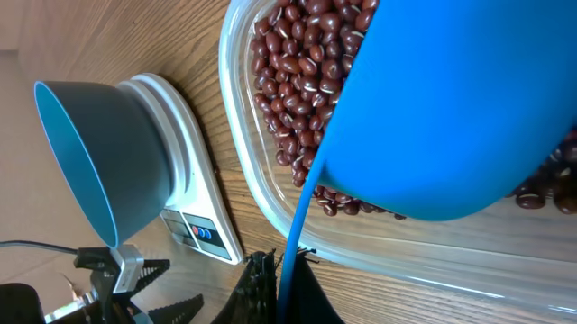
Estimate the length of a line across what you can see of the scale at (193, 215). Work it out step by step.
Physical size ~ 21.6 cm
Edges: (146, 73), (208, 255)
Apparent size = sqrt((208 - 146)**2 + (255 - 73)**2) = 192 px
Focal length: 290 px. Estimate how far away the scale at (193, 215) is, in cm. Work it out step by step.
Distance = focal length * physical size / apparent size = 290 * 21.6 / 192 = 32.6 cm
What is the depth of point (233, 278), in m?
0.360
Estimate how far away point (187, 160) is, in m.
0.288
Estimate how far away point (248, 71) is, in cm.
13.0
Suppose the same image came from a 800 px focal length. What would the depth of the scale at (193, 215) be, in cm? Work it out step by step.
Distance = focal length * physical size / apparent size = 800 * 21.6 / 192 = 90.0 cm
